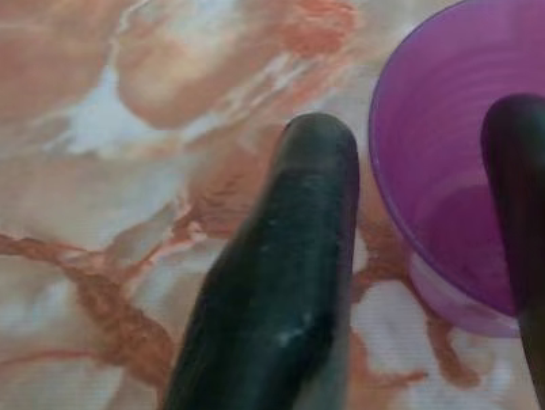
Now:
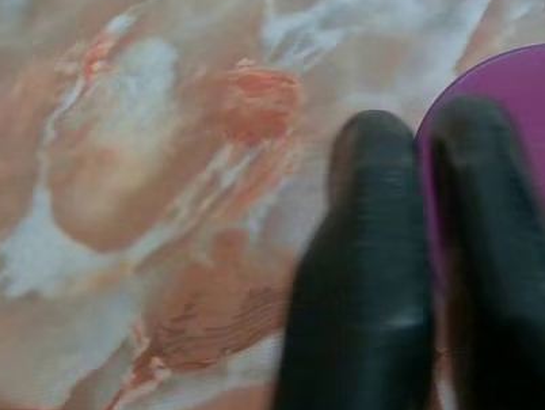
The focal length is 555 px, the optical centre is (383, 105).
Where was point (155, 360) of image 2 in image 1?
[193, 224]
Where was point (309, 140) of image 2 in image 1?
[361, 60]
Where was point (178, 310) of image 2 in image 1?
[220, 185]
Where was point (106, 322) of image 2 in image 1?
[153, 186]
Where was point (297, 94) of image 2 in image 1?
[355, 19]
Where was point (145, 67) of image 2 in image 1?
out of view
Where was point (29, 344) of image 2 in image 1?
[82, 193]
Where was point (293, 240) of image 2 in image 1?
hidden
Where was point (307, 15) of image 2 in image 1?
out of view
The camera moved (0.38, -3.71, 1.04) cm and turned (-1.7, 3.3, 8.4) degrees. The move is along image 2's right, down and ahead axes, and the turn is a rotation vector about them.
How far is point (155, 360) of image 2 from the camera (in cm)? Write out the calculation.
In image 1: (193, 224)
Lens distortion: small
With the camera's turn undone = (193, 224) rotated by (1.7, -3.3, -8.4) degrees = (177, 238)
Disparity in y = 238 - 360 = -122 px
Pixels from centre = 238 - 105 = 133 px
Depth = (focal length * move down - pixels from centre * move ahead) / disparity = (555 * (-3.71) - 133 * 1.04) / (-122) = (-2059.05 - 138.32) / (-122) = -2197.37 / (-122) = 18.0 cm
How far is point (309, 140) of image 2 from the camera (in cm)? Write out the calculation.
In image 1: (361, 60)
Lens distortion: small
With the camera's turn undone = (361, 60) rotated by (1.7, -3.3, -8.4) degrees = (321, 49)
Disparity in y = 49 - 140 = -91 px
Pixels from centre = 49 - 105 = -56 px
Depth = (focal length * move down - pixels from centre * move ahead) / disparity = (555 * (-3.71) - (-56) * 1.04) / (-91) = (-2059.05 - (-58.24)) / (-91) = -2000.81 / (-91) = 22.0 cm
